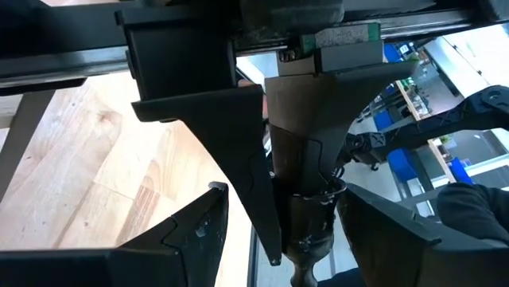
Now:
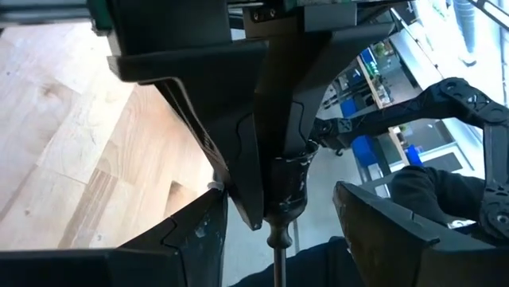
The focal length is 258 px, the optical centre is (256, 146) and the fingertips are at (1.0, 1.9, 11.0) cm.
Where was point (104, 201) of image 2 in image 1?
[148, 215]
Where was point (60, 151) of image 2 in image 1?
[112, 169]
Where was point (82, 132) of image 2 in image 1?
[130, 153]
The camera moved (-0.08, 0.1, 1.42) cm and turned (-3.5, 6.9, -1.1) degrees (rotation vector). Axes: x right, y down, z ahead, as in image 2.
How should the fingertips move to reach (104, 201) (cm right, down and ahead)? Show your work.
In image 1: (148, 215)
Lens distortion: small
Without the rotation = (148, 215) rotated by (3.5, -6.9, 1.1) degrees = (110, 200)
Parallax in x = 110 - 104 = 6 px, too small to triangulate
Estimated depth ≈ 27.1 cm
Right of the camera = (x - centre x) * depth / focal length = (104 - 256) * 27.1 / 258 = -16.0 cm
Down from the camera = (y - centre y) * depth / focal length = (201 - 146) * 27.1 / 258 = 5.8 cm
Offset = (right, down, depth) - fingertips = (-16.0, 5.8, 27.1) - (1.0, 1.9, 11.0) = (-17.0, 3.9, 16.1) cm
Between the fingers? no
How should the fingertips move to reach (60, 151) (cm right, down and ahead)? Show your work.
In image 1: (112, 169)
Lens distortion: small
Without the rotation = (112, 169) rotated by (3.5, -6.9, 1.1) degrees = (68, 151)
Parallax in x = 68 - 60 = 8 px, too small to triangulate
Estimated depth ≈ 25.6 cm
Right of the camera ≈ -19.7 cm
Down from the camera ≈ 0.5 cm
Offset = (right, down, depth) - fingertips = (-19.7, 0.5, 25.6) - (1.0, 1.9, 11.0) = (-20.7, -1.4, 14.6) cm
Between the fingers? no
